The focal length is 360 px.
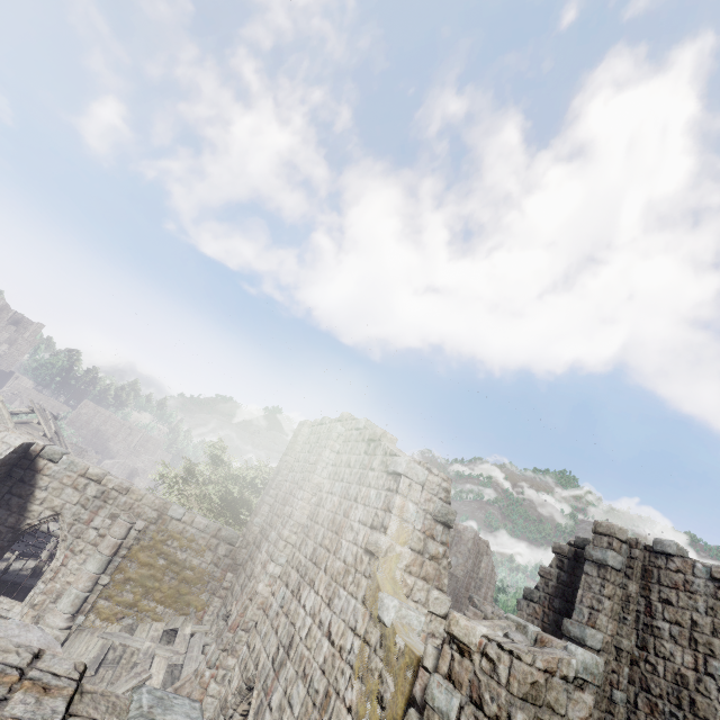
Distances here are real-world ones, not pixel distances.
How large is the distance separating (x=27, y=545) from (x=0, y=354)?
79.5 meters

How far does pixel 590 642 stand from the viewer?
34.6ft

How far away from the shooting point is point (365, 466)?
35.7ft

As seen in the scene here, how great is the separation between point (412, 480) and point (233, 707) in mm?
7693

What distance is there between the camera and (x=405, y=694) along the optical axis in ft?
17.8

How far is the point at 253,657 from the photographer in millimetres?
9992

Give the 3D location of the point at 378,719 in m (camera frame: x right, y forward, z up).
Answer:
(0.29, 5.59, -5.58)

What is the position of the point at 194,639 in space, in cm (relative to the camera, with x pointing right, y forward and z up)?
(-619, 1343, -1043)

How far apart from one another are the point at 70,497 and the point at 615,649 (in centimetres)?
1942

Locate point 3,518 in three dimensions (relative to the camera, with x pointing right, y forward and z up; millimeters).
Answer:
(-12750, 12891, -5660)

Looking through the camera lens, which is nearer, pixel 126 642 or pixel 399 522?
pixel 399 522

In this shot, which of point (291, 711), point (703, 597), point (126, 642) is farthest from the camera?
point (126, 642)

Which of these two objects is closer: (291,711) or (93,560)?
(291,711)

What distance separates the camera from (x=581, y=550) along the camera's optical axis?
534 inches

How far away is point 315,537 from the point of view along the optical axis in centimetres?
1098

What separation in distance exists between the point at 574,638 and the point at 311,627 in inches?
323

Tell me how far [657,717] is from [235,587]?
45.7 ft

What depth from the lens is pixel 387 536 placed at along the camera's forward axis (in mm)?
8102

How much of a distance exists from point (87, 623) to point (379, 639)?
43.3 feet

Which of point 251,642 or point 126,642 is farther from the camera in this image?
point 126,642

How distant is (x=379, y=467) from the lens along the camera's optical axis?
33.2 feet

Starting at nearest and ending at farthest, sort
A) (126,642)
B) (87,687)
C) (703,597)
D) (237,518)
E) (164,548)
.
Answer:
(87,687)
(703,597)
(126,642)
(164,548)
(237,518)

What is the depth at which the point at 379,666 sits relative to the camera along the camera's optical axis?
6199 mm
